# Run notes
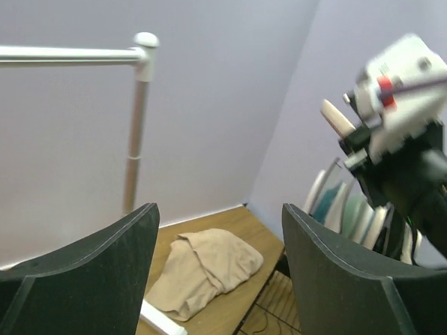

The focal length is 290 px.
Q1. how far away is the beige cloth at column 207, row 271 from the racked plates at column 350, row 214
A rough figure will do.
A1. About 41 cm, straight-line.

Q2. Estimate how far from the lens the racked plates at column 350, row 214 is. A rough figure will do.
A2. 54 cm, roughly.

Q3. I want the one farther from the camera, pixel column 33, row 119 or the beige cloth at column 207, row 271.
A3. The beige cloth at column 207, row 271 is farther.

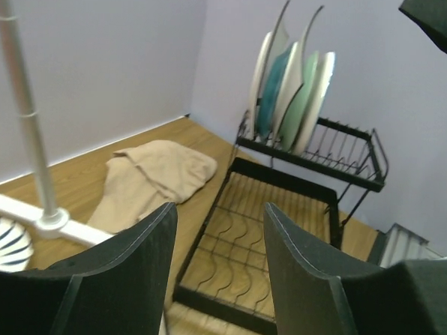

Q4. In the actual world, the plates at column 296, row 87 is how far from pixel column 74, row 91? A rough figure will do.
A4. Just about 51 cm.

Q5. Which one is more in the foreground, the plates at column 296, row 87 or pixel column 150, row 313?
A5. Should be pixel column 150, row 313.

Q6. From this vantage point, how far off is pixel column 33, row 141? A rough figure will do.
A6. It's roughly 44 cm from the lens.

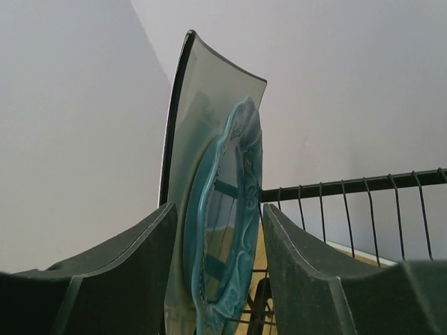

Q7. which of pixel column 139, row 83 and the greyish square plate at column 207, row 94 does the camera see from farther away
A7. Pixel column 139, row 83, I'd say.

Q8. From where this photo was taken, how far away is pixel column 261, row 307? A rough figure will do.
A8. 45 cm.

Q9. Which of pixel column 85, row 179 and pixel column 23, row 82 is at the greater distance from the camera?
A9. The farther one is pixel column 85, row 179.

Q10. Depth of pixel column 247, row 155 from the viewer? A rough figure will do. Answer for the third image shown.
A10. Its depth is about 29 cm.

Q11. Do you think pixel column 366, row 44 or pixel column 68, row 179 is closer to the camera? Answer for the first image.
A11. Pixel column 68, row 179 is the nearer one.

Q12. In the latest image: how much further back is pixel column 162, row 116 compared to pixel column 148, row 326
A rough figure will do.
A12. Roughly 58 cm farther from the camera.

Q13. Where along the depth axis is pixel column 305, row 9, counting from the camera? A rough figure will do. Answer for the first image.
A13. 83 cm from the camera.

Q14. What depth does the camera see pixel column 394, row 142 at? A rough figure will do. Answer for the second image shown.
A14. It's about 72 cm away.

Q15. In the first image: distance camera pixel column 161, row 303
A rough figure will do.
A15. It's about 68 cm away.

